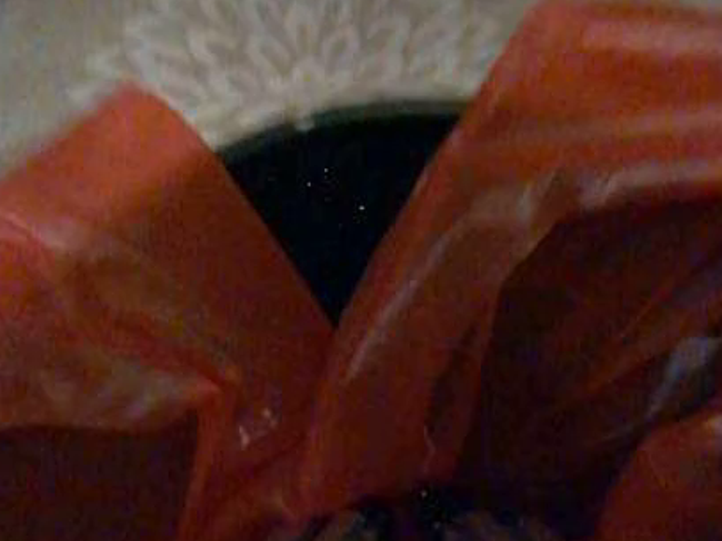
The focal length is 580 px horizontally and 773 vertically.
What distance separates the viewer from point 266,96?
55.8 centimetres

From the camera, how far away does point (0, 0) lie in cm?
61.3

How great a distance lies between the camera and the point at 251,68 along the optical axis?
579mm

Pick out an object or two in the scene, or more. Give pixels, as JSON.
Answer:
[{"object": "small black round trash bin", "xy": [330, 183]}]

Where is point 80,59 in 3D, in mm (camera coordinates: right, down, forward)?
(-270, -152, 573)

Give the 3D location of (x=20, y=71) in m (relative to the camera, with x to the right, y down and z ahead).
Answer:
(-0.322, -0.140, 0.561)

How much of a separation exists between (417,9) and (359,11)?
6.4 cm

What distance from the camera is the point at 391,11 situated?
63.4 cm

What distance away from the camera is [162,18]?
611mm

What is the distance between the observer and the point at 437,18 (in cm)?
63.2

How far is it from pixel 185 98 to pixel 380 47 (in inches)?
7.79

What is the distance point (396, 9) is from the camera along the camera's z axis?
637 millimetres

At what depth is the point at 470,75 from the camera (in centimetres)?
58.9
